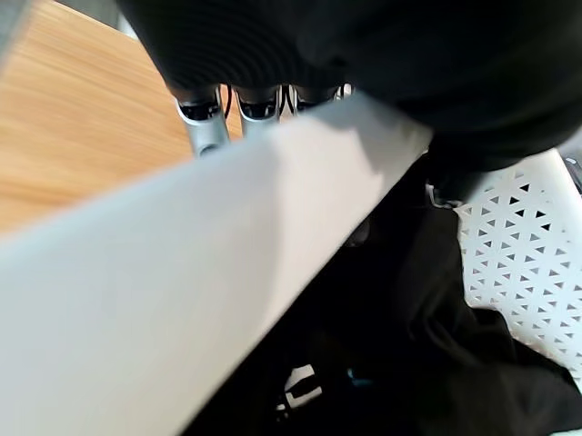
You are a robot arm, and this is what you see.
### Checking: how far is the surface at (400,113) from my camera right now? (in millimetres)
About 76 millimetres.

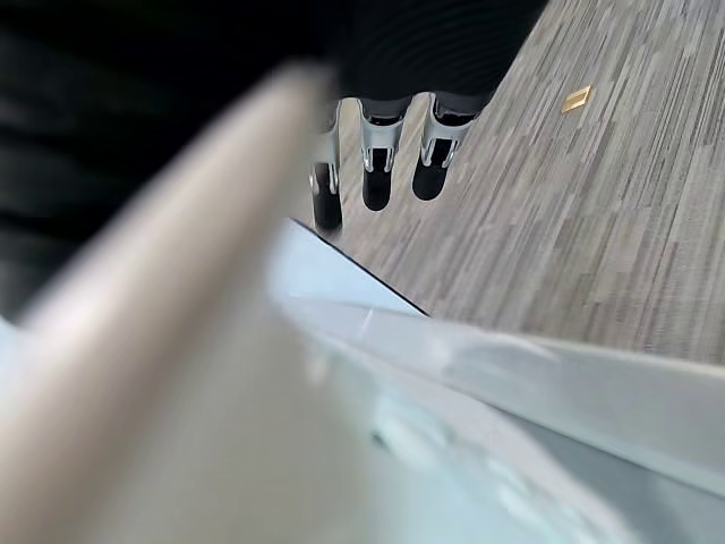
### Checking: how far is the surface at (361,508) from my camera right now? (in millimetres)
About 179 millimetres.

